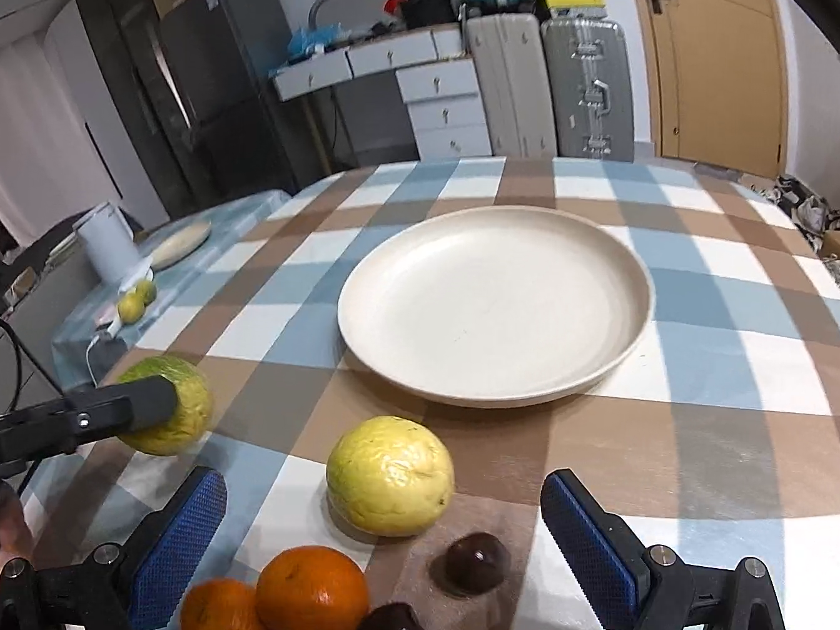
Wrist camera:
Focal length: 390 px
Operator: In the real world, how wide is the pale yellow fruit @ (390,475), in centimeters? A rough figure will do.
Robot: ~5 cm.
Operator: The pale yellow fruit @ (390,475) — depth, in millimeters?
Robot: ~131 mm.
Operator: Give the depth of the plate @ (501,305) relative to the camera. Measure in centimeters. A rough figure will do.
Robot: ~24 cm.
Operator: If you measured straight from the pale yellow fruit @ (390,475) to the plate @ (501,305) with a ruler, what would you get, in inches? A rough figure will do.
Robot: ~6 in.
